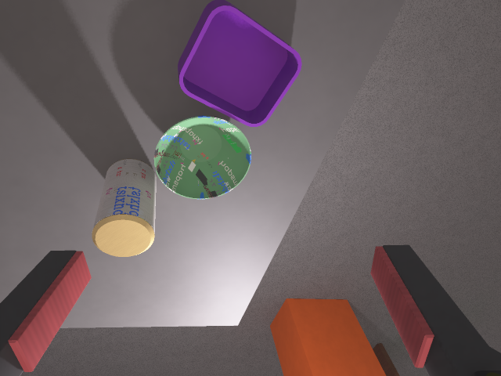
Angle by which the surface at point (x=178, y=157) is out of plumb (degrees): 46 deg
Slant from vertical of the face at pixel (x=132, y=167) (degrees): 0 deg
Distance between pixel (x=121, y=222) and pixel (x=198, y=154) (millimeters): 150 millimetres
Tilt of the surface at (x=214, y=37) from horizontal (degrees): 0 deg
